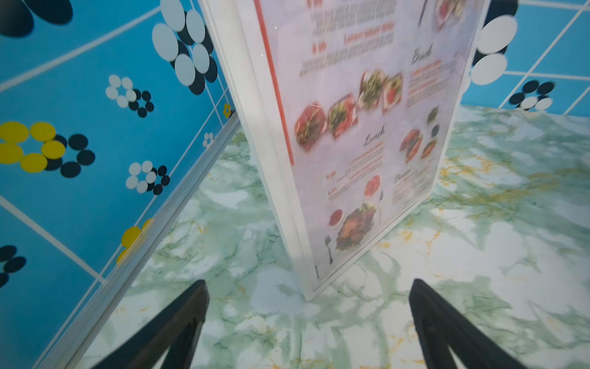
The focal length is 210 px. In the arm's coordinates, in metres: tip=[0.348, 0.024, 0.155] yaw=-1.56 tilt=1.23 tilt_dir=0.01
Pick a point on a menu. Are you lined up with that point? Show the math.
Menu: at (367, 62)
Where the gripper would land if it went straight down: (305, 339)
Gap right in the image ~ 0.042 m
Gap up in the image ~ 0.118 m
Image right, in the arm's axes = (cos(yaw), sin(yaw)) = (cos(-1.56), sin(-1.56)) = (0.011, -1.000)
Image up, in the arm's axes = (-sin(yaw), cos(yaw)) = (1.000, 0.011)
Move = gap right * image right + gap up * image up = 0.042 * (0.011, -1.000) + 0.118 * (1.000, 0.011) = (0.118, -0.041) m
Target = tip + move = (0.348, 0.024) + (0.118, -0.041) = (0.466, -0.017) m
Length of the move = sqrt(0.118**2 + (-0.041)**2) = 0.125 m
Lined up (within 0.02 m)? 0.125 >= 0.02, so no
